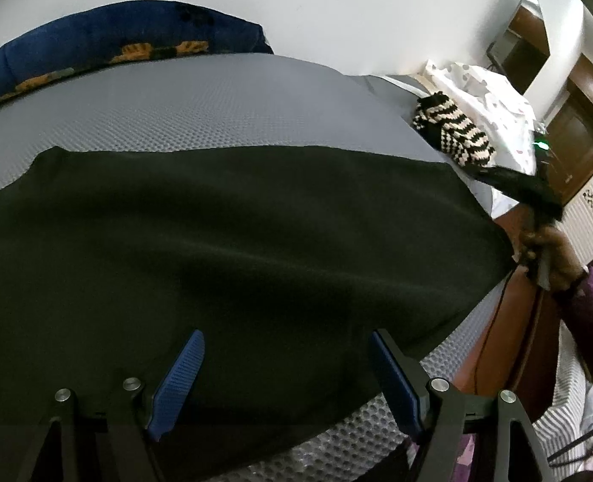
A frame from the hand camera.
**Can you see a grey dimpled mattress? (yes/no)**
yes

